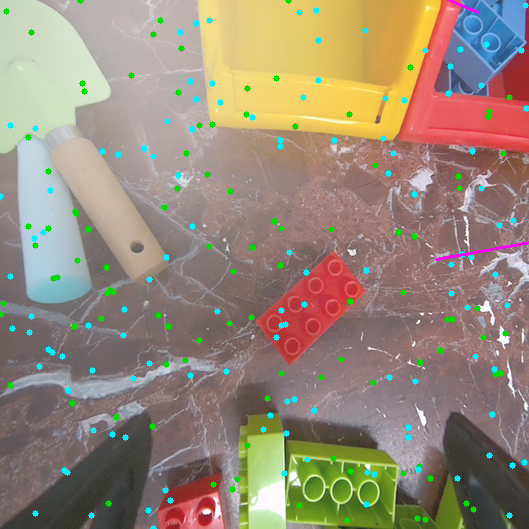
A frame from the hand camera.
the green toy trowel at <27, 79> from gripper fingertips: 22.2 centimeters
